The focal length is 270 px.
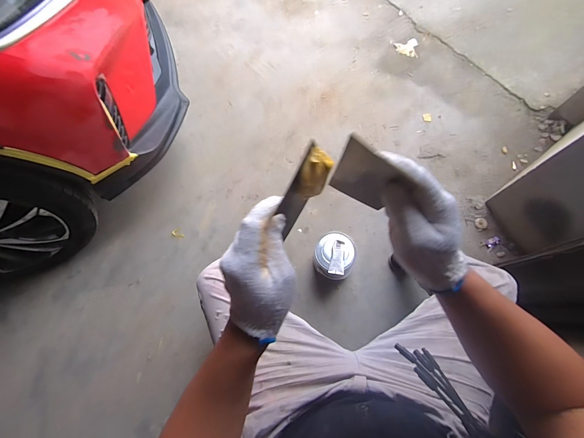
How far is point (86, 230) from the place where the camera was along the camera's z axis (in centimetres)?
108.6

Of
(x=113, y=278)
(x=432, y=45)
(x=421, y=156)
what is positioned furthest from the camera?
(x=432, y=45)

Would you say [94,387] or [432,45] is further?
[432,45]

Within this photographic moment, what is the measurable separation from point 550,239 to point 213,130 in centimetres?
153.0

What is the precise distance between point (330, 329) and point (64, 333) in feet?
3.442

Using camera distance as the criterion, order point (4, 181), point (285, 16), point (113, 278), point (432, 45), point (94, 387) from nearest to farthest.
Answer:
point (4, 181), point (94, 387), point (113, 278), point (432, 45), point (285, 16)

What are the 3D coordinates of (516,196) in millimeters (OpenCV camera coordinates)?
(884, -91, 1068)

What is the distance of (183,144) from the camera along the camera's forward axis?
1371 mm

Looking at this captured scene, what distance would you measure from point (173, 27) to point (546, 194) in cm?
220.7

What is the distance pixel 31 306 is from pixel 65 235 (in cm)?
36.0

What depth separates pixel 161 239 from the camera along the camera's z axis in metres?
1.218

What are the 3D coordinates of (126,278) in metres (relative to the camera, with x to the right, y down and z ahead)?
(-0.705, 0.253, 1.156)

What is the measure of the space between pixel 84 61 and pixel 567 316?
146.1 cm

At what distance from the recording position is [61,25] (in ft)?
2.258

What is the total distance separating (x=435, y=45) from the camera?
1578 mm

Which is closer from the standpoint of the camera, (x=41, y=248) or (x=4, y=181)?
(x=4, y=181)

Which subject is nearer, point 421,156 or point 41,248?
point 41,248

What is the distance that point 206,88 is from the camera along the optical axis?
1538mm

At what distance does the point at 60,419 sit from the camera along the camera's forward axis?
956mm

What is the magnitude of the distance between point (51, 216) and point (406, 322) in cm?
116.6

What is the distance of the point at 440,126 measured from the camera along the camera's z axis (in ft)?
4.517

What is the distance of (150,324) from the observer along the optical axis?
1107 millimetres

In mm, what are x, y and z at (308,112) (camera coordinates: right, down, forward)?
(89, -560, 1431)
